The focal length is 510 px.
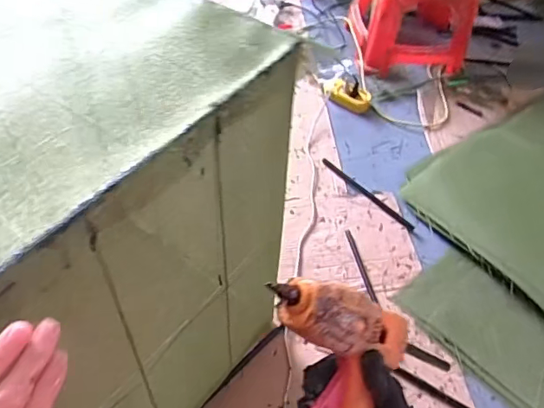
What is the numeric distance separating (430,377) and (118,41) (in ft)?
2.392

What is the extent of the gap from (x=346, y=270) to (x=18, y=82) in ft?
2.339

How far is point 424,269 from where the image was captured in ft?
3.281

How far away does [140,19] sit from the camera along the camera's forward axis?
512 mm

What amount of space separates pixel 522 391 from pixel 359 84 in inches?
31.85

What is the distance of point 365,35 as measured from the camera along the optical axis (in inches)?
55.21

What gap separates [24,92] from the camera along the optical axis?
426 millimetres

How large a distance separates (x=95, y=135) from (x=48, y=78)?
8.8 centimetres

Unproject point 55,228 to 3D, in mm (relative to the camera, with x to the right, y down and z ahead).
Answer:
(-144, 16, 337)

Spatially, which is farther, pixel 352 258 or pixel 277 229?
pixel 352 258

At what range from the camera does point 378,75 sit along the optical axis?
1386 mm

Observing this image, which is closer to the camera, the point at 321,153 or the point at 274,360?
the point at 274,360

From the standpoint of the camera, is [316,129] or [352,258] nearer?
[352,258]

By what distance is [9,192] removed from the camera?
358 millimetres

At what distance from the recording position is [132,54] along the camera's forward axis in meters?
0.473

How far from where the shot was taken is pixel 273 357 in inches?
34.21

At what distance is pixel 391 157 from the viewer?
1.208 m

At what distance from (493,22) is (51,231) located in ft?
5.471

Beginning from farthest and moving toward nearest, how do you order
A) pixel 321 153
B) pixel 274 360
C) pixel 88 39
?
pixel 321 153, pixel 274 360, pixel 88 39

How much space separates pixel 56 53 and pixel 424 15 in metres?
1.476

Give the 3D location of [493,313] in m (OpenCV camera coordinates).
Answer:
(0.406, 0.201, 0.931)

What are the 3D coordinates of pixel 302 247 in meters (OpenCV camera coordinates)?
(0.062, 0.089, 1.029)

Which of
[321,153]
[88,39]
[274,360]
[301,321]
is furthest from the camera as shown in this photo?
[321,153]
